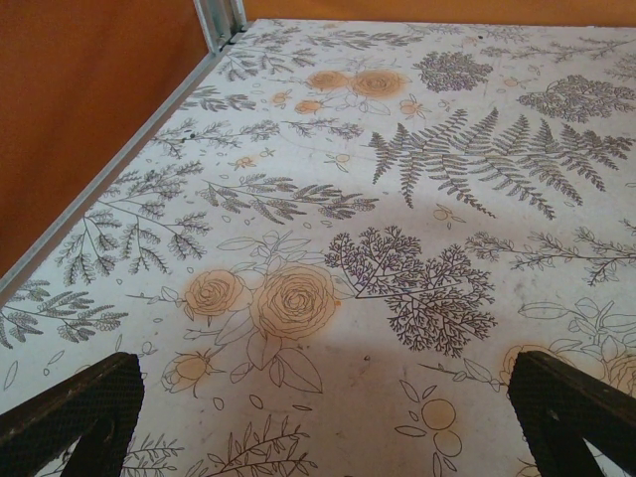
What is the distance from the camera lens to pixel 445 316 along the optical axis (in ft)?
0.559

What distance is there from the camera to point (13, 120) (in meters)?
0.257

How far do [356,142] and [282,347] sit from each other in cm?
14.5

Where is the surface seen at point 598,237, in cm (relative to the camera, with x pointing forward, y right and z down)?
(18.8, 13.7, 0.0)

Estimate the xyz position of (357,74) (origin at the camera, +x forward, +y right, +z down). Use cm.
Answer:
(30.9, 3.1, -13.0)

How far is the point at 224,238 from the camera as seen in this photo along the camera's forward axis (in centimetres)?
21.2

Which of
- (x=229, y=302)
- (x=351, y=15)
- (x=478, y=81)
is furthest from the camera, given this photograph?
(x=351, y=15)

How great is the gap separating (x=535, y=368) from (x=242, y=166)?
0.673ft

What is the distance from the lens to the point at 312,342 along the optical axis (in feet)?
0.555

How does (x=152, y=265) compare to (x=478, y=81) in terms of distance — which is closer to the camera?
(x=152, y=265)

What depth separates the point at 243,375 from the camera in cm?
16.3

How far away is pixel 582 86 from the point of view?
0.268 metres

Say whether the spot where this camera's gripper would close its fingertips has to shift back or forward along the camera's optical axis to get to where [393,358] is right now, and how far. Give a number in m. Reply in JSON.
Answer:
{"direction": "forward", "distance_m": 0.066}

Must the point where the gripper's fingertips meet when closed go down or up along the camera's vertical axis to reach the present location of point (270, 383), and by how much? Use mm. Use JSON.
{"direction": "down", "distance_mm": 27}

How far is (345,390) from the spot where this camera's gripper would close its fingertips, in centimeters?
6.6

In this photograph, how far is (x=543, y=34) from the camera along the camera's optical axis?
321 millimetres

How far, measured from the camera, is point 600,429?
0.066 meters

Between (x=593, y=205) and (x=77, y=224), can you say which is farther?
(x=77, y=224)

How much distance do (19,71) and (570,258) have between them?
0.348 m

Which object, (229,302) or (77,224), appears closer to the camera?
(229,302)

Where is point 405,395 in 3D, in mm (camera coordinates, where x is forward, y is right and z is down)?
(151, 34, 62)

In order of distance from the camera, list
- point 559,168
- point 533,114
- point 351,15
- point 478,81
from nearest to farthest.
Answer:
point 559,168 < point 533,114 < point 478,81 < point 351,15

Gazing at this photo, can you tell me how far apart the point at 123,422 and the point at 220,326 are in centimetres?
9.1

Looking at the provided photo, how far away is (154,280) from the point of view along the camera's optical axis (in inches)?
7.84

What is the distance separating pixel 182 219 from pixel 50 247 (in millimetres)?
81

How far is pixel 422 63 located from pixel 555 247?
7.61 inches

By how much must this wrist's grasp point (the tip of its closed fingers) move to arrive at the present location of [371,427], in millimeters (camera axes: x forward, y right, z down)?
(50, 18, 39)
